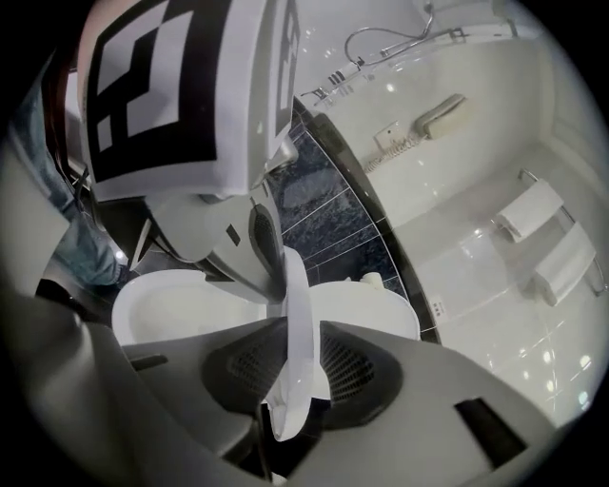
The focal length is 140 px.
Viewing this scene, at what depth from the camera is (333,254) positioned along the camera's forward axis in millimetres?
792

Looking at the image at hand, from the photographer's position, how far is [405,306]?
1.088 feet

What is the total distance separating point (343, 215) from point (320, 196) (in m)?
0.140

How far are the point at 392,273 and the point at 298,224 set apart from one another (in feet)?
1.510

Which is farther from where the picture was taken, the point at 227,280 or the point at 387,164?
the point at 387,164

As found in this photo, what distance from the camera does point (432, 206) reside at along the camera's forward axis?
0.527 meters

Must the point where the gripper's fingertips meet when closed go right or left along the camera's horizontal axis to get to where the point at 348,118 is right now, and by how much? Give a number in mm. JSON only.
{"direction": "right", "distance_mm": 120}

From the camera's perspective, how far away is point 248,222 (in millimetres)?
103

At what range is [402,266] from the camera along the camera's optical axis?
543mm

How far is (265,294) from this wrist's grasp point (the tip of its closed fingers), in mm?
33

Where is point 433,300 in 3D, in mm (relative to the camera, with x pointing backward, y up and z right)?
(-407, -189, 471)

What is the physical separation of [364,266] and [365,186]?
14.83 inches

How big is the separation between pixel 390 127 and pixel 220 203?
47.8cm

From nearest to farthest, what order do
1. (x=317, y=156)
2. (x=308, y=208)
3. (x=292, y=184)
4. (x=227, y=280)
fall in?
(x=227, y=280) < (x=317, y=156) < (x=292, y=184) < (x=308, y=208)

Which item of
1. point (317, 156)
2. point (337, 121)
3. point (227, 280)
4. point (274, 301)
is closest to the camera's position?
point (227, 280)

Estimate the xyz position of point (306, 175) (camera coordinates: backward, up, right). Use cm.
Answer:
(-42.5, 23.3, 0.4)

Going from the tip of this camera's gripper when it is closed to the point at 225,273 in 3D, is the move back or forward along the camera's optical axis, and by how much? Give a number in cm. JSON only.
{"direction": "back", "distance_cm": 1.9}

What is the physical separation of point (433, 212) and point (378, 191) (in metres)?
0.327

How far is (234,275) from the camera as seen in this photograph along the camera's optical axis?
0.091 metres

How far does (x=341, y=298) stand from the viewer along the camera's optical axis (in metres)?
0.440

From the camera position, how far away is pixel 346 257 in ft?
2.507

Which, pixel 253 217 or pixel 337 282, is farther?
pixel 337 282

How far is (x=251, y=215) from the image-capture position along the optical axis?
0.348 feet

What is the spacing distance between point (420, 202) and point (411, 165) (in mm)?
199

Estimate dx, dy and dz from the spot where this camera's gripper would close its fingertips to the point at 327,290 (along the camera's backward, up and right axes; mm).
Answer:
(-365, -89, 82)

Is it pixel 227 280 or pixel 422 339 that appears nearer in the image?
pixel 227 280

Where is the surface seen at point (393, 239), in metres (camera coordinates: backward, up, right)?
(-0.621, 0.046, 0.419)
